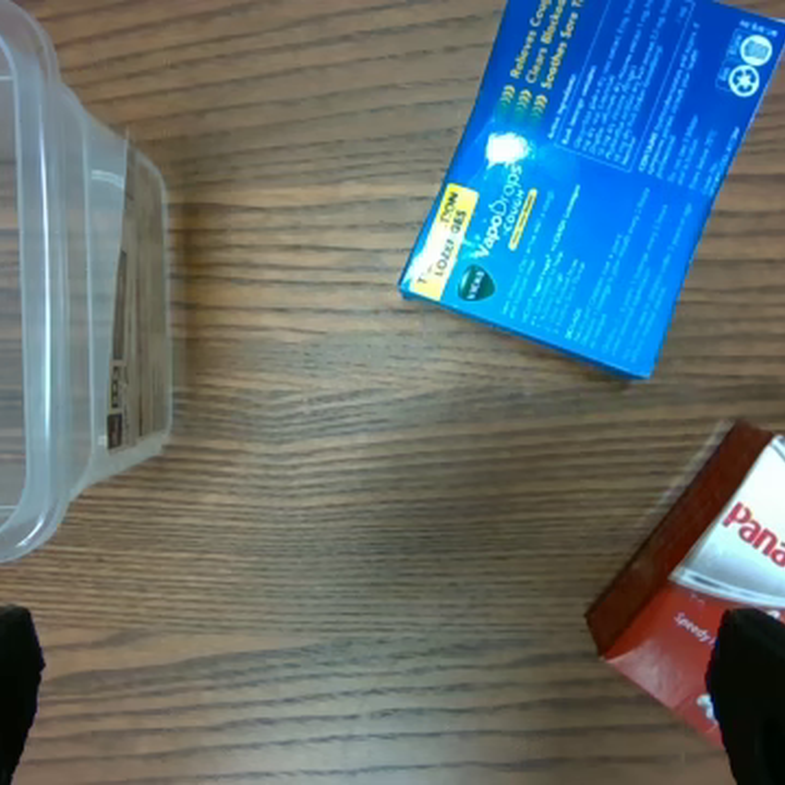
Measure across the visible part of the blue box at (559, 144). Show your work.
True size ≈ 7.6 cm
Edge pixels: (473, 111), (711, 203)
Size in pixels = √((711 − 473)² + (203 − 111)²) = 255 px
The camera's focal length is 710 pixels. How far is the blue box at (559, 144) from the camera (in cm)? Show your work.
Depth = focal length × true size / size in pixels = 710 × 7.6 / 255 = 21.2 cm
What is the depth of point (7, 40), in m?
0.158
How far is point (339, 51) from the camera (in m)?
0.249
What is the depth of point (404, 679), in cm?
25.7
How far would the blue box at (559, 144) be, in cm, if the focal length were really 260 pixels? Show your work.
Depth = focal length × true size / size in pixels = 260 × 7.6 / 255 = 7.7 cm
